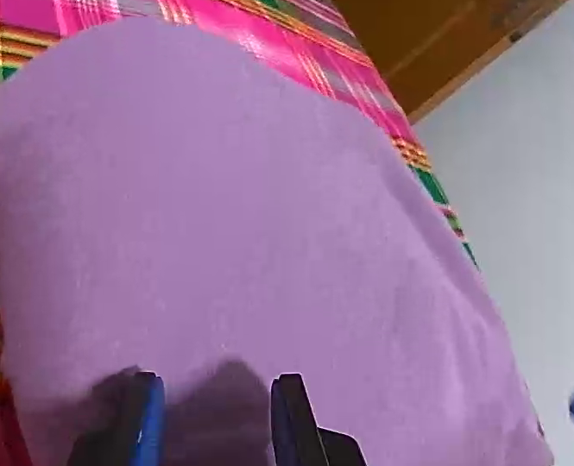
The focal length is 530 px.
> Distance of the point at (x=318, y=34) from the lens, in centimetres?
50.1 centimetres.
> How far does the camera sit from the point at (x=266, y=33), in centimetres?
41.3 centimetres.
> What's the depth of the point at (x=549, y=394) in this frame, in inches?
44.4 inches.
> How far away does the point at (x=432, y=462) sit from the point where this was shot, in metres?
0.184 metres.
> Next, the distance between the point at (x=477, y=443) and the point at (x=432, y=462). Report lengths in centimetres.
3.5 centimetres.
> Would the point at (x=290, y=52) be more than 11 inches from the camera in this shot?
Yes.
